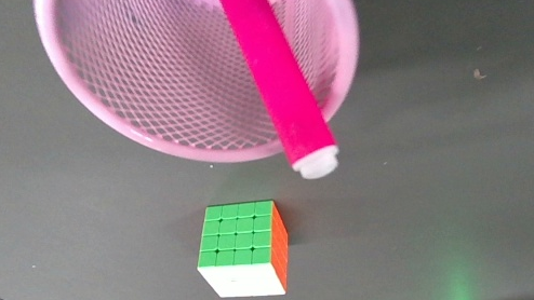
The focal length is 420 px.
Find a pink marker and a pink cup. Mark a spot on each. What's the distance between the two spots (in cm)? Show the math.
Pink marker: at (264, 57), depth ≈ 12.5 cm
Pink cup: at (134, 57), depth ≈ 15.9 cm
Gap in the image plane ≈ 5.2 cm
Depth gap = 15.9 − 12.5 = 3.4 cm
Distance = √(gap in the image plane² + depth gap²) = √(5.2² + 3.4²) = 6.2 cm
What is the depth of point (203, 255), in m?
0.334
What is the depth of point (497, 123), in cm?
26.7
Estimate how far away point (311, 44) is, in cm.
15.1
